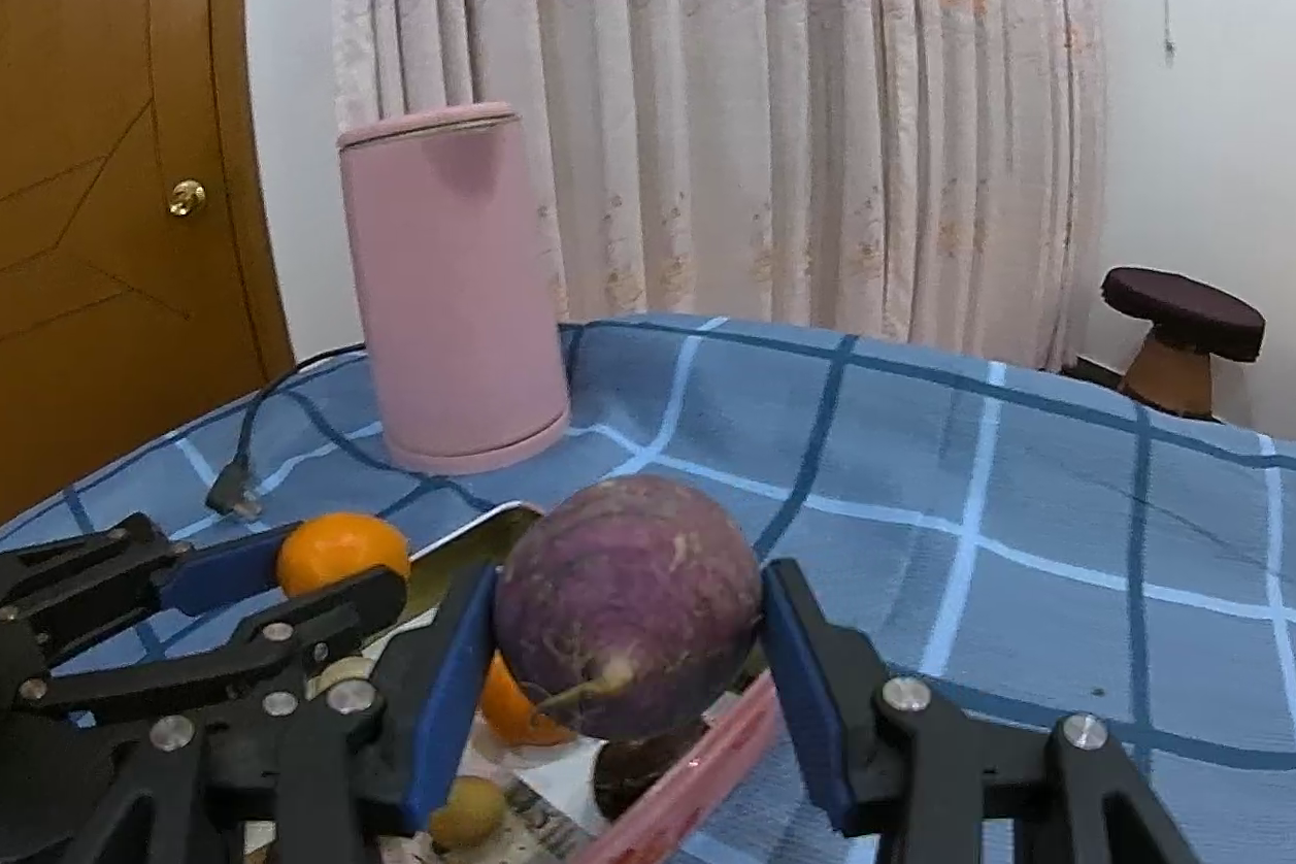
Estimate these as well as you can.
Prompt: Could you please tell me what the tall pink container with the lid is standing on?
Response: A blue checked tablecloth

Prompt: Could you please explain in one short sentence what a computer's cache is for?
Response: A cache keeps frequently used data close at hand so that it can be accessed faster.

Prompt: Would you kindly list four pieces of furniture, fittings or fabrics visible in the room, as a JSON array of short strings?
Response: ["door", "curtain", "stool", "tablecloth"]

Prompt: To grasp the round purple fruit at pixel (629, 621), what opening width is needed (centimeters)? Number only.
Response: 4

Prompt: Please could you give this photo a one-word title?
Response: Grasping

